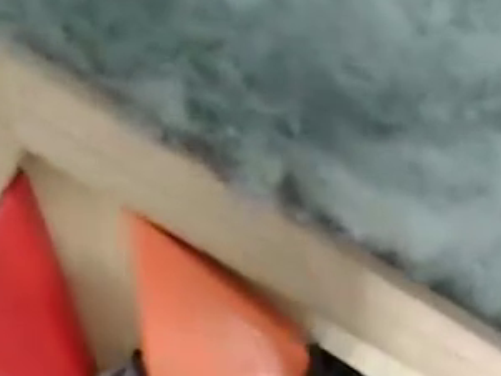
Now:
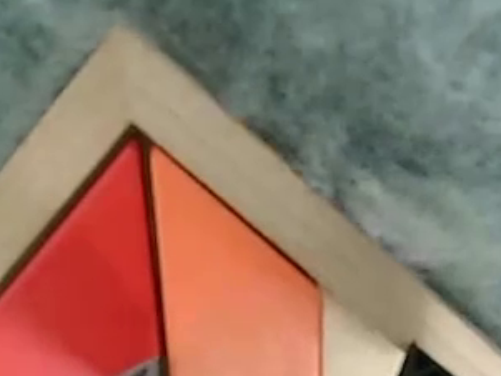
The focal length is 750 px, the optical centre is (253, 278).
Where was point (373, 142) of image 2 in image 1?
[330, 102]
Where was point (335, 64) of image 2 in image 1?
[275, 20]
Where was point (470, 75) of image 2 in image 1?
[435, 12]
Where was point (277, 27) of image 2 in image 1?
out of view
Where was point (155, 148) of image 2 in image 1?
moved
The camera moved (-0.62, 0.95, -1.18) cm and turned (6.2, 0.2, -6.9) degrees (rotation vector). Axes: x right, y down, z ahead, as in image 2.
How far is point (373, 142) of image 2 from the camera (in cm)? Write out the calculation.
Match in image 1: (330, 102)
Lens distortion: small
Without the rotation = (330, 102) rotated by (-6.2, -0.2, 6.9) degrees = (341, 196)
Disparity in y = 196 - 142 = 54 px
Pixels from centre = 196 - 278 = -82 px
Depth = (focal length * move down - pixels from centre * move ahead) / disparity = (750 * 0.95 - (-82) * (-1.18)) / 54 = (712.5 - 96.76) / 54 = 615.74 / 54 = 11.4 cm
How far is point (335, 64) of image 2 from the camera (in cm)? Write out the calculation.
Match in image 1: (275, 20)
Lens distortion: small
Without the rotation = (275, 20) rotated by (-6.2, -0.2, 6.9) degrees = (297, 112)
Disparity in y = 112 - 64 = 48 px
Pixels from centre = 112 - 278 = -166 px
Depth = (focal length * move down - pixels from centre * move ahead) / disparity = (750 * 0.95 - (-166) * (-1.18)) / 48 = (712.5 - 195.88) / 48 = 516.62 / 48 = 10.8 cm
